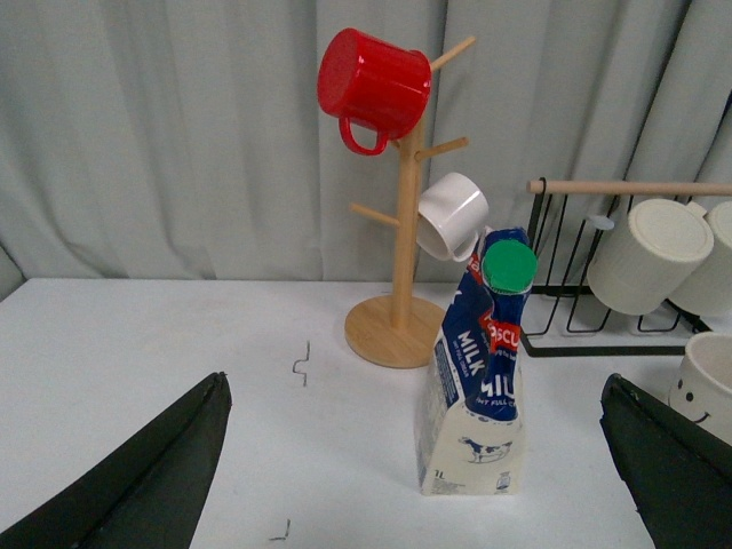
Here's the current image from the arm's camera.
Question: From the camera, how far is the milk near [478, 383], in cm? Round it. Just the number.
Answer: 29

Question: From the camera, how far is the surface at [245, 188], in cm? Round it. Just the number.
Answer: 53

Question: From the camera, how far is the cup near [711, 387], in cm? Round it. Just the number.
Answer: 35

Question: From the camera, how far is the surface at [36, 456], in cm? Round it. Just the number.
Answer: 38

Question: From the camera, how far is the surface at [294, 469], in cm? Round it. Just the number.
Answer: 38

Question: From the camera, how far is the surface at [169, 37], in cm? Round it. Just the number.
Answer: 44

